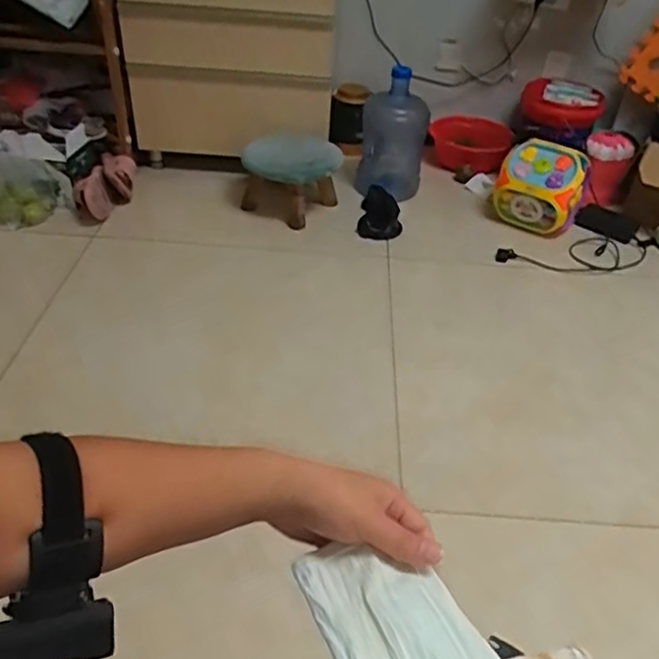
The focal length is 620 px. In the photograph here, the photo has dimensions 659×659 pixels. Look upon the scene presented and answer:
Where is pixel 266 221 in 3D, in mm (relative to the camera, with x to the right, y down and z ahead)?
(-177, -303, 1724)

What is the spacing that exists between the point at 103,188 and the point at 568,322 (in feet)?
4.154

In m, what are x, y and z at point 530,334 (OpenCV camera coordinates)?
(0.470, 0.011, 1.437)

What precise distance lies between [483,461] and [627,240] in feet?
3.496

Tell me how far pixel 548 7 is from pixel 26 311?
1833 mm

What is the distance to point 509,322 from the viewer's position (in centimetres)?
147.4

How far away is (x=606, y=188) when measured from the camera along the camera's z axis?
6.137 feet

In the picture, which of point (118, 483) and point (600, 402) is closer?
point (118, 483)

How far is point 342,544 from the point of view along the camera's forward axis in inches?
16.05

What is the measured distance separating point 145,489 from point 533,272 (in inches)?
58.64

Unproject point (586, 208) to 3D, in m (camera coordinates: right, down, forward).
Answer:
(0.786, -0.371, 1.883)

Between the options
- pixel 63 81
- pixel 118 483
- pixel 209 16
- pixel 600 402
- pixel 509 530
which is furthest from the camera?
pixel 63 81

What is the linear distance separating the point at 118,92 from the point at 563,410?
1.434 m

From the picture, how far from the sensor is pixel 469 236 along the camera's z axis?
1763 mm

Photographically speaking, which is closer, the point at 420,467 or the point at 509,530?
the point at 509,530

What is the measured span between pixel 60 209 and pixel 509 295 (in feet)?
4.008

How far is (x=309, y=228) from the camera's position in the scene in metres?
1.711

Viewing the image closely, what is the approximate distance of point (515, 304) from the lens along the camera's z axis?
1.535 metres

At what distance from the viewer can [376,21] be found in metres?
1.985

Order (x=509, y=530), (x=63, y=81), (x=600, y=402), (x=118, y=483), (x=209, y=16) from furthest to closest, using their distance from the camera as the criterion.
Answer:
(x=63, y=81) → (x=209, y=16) → (x=600, y=402) → (x=509, y=530) → (x=118, y=483)

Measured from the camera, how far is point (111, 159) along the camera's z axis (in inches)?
68.90

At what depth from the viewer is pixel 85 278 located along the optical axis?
154.9 cm

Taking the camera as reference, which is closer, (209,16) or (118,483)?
(118,483)
